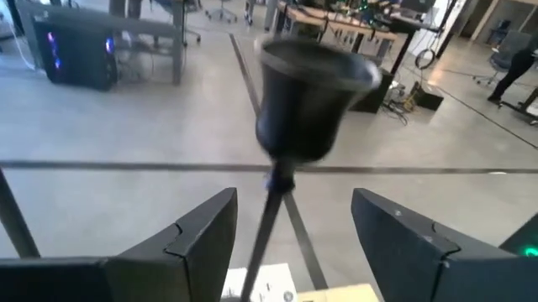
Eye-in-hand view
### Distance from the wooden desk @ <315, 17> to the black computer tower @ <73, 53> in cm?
232.6 centimeters

